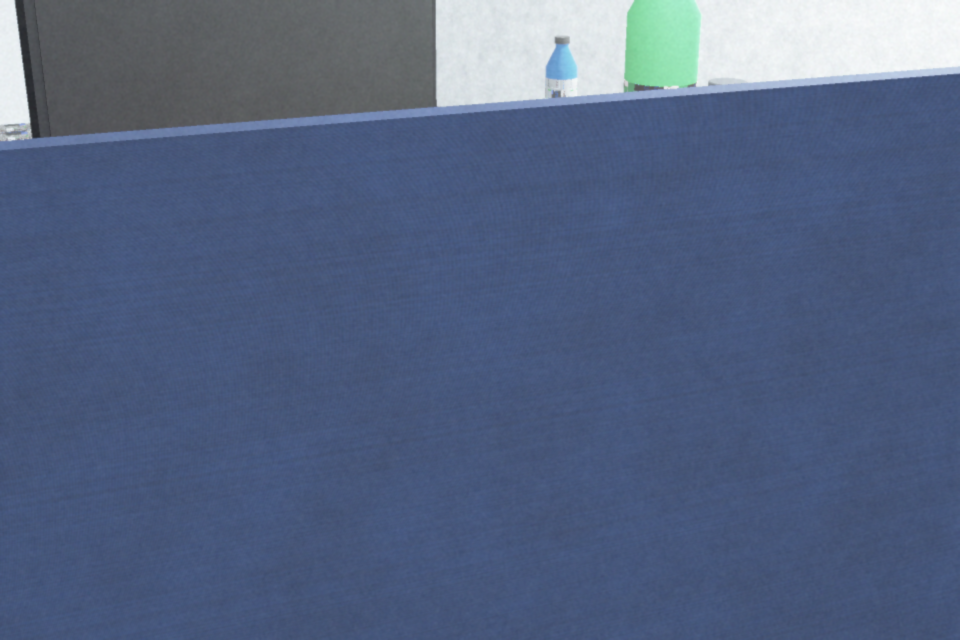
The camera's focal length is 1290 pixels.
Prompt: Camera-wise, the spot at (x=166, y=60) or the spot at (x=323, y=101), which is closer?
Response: the spot at (x=166, y=60)

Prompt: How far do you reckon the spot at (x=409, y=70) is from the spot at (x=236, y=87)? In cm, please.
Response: 28 cm

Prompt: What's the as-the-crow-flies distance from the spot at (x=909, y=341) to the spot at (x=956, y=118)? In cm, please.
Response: 16 cm

